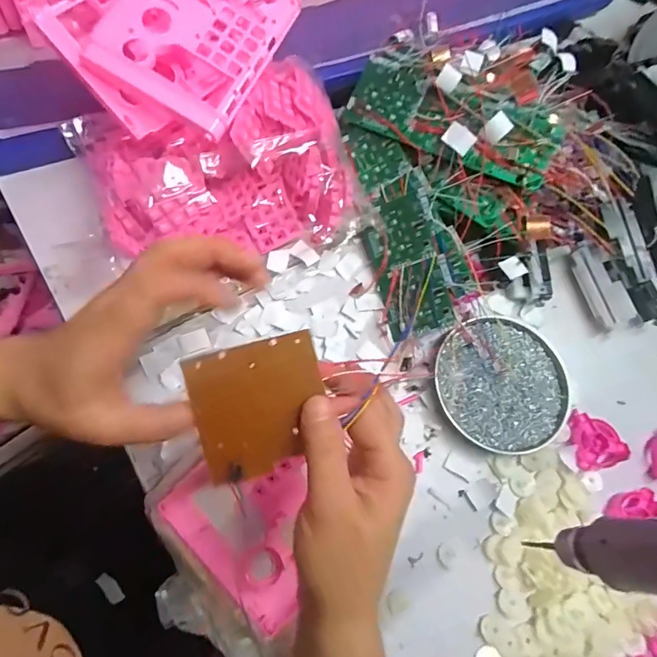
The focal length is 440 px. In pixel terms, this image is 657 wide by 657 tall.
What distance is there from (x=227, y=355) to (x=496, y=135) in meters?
0.363

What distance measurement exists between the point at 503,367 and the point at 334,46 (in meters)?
0.467

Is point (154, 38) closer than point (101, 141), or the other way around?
point (154, 38)

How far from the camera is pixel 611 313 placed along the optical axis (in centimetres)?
48.1

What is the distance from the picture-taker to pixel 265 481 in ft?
1.212

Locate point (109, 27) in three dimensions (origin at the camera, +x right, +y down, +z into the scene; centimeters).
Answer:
(-18.4, -25.4, 37.5)

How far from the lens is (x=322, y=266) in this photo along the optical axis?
1.583ft

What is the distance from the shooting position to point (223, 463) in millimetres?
245

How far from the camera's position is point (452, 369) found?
44.9 cm

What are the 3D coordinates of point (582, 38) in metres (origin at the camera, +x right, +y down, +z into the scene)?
(0.314, -0.358, 0.550)

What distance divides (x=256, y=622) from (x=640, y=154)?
1.995 ft

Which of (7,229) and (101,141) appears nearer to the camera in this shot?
(101,141)

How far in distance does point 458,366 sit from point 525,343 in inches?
2.97

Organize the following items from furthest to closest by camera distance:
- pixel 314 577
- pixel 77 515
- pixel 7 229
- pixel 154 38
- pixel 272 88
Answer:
pixel 7 229 > pixel 77 515 > pixel 272 88 > pixel 154 38 > pixel 314 577

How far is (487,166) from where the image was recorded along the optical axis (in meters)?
0.448

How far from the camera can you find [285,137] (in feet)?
1.325

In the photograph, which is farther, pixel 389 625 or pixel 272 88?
pixel 272 88

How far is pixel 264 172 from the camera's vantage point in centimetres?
45.2

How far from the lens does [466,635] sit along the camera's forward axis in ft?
1.270

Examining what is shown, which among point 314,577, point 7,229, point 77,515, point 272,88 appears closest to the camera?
point 314,577

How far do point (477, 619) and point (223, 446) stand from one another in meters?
0.304

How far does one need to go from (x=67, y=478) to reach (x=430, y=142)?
54.8 centimetres

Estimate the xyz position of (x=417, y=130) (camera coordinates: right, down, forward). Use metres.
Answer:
(0.093, -0.208, 0.466)
